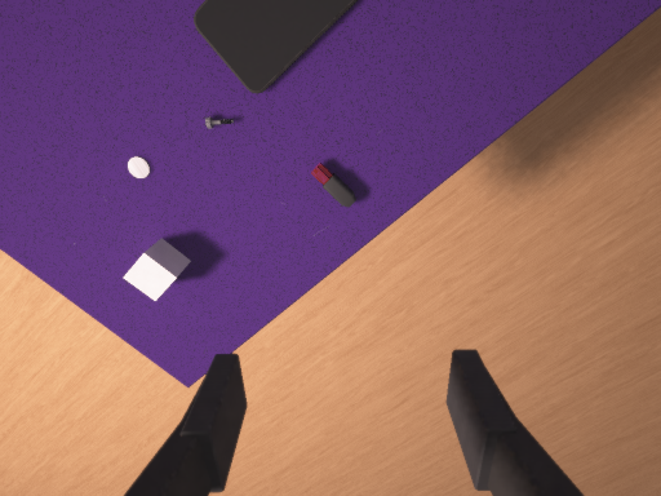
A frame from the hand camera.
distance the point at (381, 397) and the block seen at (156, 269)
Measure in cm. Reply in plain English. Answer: distance from the point at (381, 397) to the block seen at (156, 269) is roughly 113.8 cm
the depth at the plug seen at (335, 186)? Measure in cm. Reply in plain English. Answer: The plug seen at (335, 186) has a depth from the camera of 32.4 cm.
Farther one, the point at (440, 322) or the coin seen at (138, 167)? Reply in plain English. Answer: As for the point at (440, 322) and the coin seen at (138, 167), the farther away is the point at (440, 322).
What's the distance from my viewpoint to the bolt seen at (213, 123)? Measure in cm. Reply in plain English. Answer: The range from the camera to the bolt seen at (213, 123) is 31.3 cm.
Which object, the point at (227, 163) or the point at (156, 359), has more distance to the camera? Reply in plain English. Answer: Between the point at (227, 163) and the point at (156, 359), the one lying at greater depth is the point at (156, 359).
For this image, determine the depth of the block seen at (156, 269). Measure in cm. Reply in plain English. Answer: In this image, the depth of the block seen at (156, 269) is roughly 33.8 cm.
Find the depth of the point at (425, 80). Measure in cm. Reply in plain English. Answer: The distance from the camera to the point at (425, 80) comes out to 30.1 cm.
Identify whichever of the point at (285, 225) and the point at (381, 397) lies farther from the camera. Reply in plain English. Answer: Between the point at (285, 225) and the point at (381, 397), the more distant from the lens is the point at (381, 397).
